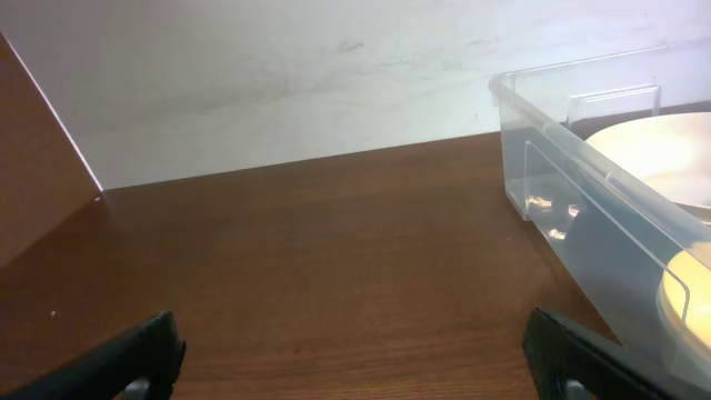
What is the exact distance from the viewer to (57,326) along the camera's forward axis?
1.235ft

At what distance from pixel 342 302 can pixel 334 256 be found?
0.232 ft

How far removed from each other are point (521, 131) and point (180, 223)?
0.461 meters

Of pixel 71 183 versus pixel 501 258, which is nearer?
pixel 501 258

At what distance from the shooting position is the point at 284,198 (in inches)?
21.03

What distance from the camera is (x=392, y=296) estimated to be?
0.333 meters

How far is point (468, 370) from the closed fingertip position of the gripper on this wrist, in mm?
203

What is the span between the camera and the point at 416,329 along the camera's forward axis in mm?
298

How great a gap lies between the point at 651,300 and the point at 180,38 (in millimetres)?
629

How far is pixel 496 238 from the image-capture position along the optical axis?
1.238 ft

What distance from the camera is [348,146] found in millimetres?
624

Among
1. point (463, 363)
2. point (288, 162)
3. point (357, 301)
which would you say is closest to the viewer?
point (463, 363)

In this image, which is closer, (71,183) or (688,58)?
(688,58)

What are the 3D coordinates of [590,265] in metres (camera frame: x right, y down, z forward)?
(0.177, 0.048, 0.270)

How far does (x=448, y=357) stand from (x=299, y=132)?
447mm

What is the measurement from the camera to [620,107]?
0.400m

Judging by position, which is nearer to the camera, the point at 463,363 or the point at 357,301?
the point at 463,363

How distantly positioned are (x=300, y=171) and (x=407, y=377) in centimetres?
40.4

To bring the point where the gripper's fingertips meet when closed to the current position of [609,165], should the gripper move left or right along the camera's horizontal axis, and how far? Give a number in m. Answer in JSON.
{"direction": "right", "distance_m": 0.146}

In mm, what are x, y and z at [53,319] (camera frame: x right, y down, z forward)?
(-329, 129, 388)

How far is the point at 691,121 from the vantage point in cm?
36.8

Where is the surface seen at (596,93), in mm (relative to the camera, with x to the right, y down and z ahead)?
(264, -118, 393)

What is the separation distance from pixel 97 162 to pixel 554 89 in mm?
744

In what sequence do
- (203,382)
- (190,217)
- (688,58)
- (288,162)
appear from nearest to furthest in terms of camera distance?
1. (203,382)
2. (688,58)
3. (190,217)
4. (288,162)

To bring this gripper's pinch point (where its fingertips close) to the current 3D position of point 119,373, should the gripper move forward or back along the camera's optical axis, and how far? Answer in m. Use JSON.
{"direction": "back", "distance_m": 0.024}

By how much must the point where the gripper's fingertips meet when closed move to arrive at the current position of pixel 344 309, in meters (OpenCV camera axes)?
(-0.010, 0.065, 0.233)

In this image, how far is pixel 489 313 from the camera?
0.298 m
